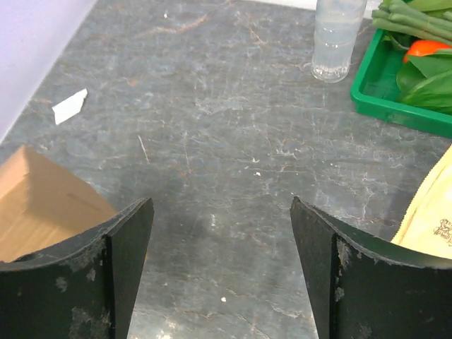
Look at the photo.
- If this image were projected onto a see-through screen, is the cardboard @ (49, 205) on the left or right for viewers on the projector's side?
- Left
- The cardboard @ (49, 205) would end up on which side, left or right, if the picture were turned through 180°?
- Right
